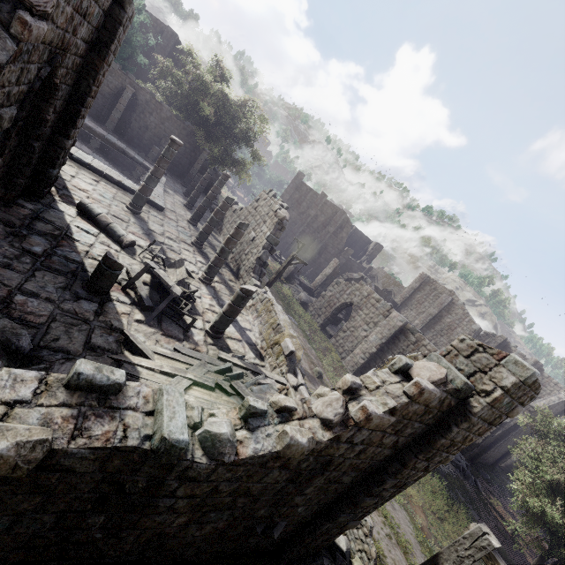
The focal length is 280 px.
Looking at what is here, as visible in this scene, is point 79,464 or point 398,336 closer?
point 79,464

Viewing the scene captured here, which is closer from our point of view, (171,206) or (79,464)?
(79,464)

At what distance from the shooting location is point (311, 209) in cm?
4691

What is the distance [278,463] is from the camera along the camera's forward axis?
444cm

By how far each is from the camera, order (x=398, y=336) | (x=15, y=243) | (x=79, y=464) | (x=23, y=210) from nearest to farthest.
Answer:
(x=79, y=464) → (x=15, y=243) → (x=23, y=210) → (x=398, y=336)

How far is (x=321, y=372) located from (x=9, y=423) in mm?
15881

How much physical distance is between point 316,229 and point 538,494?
40.4 m

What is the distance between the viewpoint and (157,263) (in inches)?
450

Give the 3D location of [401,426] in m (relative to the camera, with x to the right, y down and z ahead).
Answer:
(2.22, 2.70, 5.28)

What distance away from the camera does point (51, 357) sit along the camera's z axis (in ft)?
18.1

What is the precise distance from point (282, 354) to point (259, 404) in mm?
6181

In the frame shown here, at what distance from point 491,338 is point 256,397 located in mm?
46408

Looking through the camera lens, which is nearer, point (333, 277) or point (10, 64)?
point (10, 64)

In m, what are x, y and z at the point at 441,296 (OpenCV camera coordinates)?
(22.05, 1.89, 39.09)

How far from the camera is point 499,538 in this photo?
57.2 ft

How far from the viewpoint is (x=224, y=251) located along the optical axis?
12312mm

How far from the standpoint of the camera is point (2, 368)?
291 centimetres

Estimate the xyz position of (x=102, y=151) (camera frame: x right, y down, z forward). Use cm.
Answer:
(-1215, -887, 1911)

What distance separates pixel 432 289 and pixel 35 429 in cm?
4505

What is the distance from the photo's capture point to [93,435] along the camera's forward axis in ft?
9.81

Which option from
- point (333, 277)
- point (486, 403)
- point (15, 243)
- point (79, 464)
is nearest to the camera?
point (79, 464)

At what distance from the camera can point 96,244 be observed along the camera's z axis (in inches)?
375

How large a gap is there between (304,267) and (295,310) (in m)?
25.3
